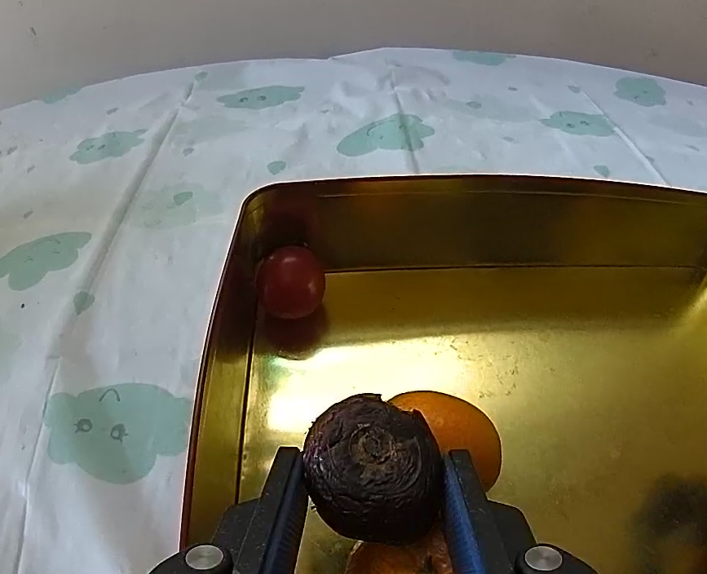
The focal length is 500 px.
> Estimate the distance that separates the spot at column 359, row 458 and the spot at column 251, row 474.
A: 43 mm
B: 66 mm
B
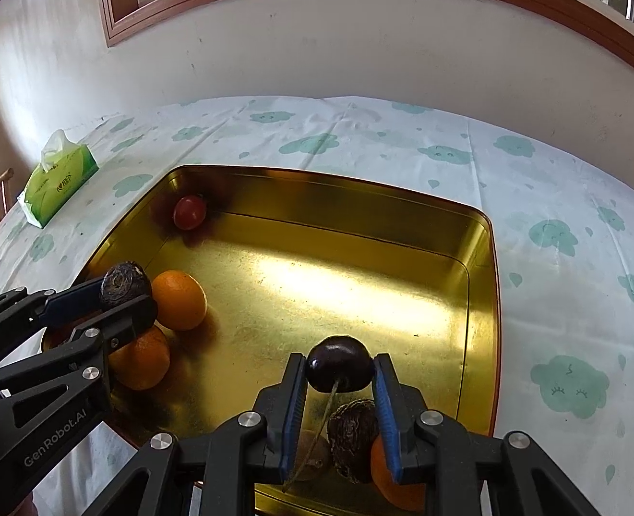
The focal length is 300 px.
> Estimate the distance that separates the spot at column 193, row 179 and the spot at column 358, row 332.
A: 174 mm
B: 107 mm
A
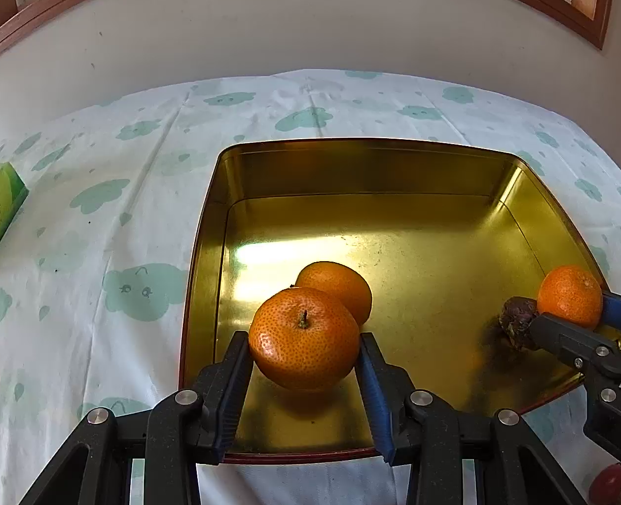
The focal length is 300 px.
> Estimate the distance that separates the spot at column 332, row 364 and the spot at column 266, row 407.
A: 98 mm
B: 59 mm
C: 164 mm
B
